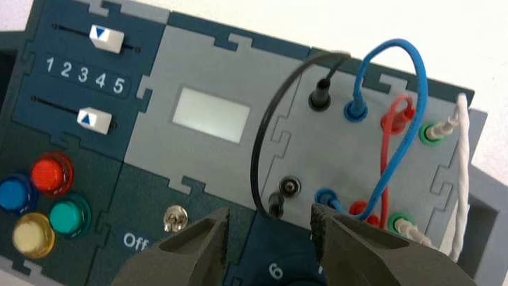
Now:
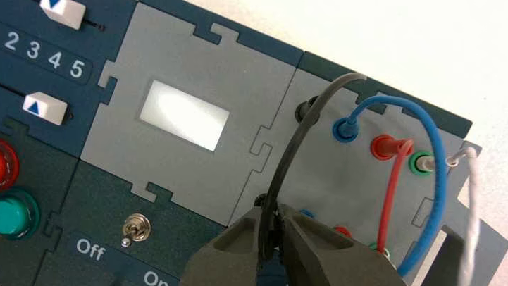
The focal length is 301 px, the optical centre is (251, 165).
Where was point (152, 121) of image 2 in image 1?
[184, 123]
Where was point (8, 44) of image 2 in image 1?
[63, 72]
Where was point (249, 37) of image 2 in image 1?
[261, 41]
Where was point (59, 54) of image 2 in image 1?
[104, 75]
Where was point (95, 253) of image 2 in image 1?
[140, 246]
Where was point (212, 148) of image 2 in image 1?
[237, 141]
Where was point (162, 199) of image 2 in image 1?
[196, 190]
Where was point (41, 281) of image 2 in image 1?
[94, 275]
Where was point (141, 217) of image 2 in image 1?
[178, 208]
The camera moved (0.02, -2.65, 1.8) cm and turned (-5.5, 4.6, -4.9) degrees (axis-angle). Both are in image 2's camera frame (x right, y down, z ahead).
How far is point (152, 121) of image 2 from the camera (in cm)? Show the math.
Same point in image 1: (184, 123)
Lens distortion: small
Without the rotation = (184, 123) rotated by (5.5, -4.6, 4.9) degrees = (162, 85)
Shift in y = 85 - 121 = -36 px
Pixels from centre = 85 - 165 = -80 px
Depth = (focal length * move down - pixels from centre * move ahead) / shift = (301 * (-2.65) - (-80) * 1.8) / (-36) = (-797.65 - (-144)) / (-36) = -653.65 / (-36) = 18.2 cm
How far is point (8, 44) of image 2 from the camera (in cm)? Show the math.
Same point in image 1: (63, 72)
Lens distortion: small
Without the rotation = (63, 72) rotated by (5.5, -4.6, 4.9) degrees = (30, 14)
Shift in y = 14 - 44 = -30 px
Pixels from centre = 14 - 165 = -151 px
Depth = (focal length * move down - pixels from centre * move ahead) / shift = (301 * (-2.65) - (-151) * 1.8) / (-30) = (-797.65 - (-271.8)) / (-30) = -525.85 / (-30) = 17.5 cm
